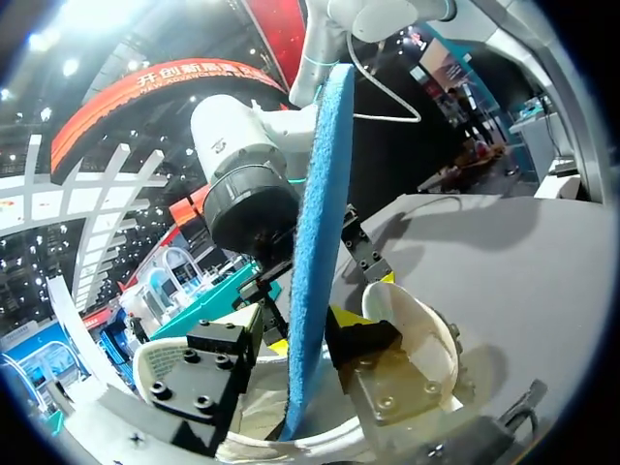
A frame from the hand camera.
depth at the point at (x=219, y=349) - 7 centimetres
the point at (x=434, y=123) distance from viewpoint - 190 centimetres
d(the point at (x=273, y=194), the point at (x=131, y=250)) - 889 centimetres
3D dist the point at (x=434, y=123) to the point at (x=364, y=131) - 97 centimetres
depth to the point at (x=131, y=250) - 592 centimetres
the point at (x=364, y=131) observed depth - 204 centimetres
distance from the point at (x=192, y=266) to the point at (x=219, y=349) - 651 centimetres
